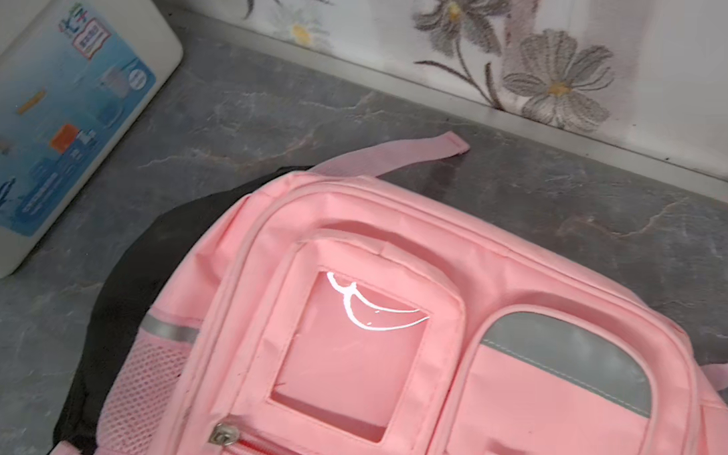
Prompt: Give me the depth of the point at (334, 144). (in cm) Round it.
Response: 47 cm from the camera.

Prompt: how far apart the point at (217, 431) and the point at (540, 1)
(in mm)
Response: Close to 349 mm.

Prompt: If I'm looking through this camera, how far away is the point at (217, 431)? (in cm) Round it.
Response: Looks like 26 cm.

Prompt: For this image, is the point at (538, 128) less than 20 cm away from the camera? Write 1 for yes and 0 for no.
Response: 0

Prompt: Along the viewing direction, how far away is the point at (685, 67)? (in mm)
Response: About 313 mm from the camera.

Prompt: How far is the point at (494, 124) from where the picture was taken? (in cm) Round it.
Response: I'd estimate 44 cm.

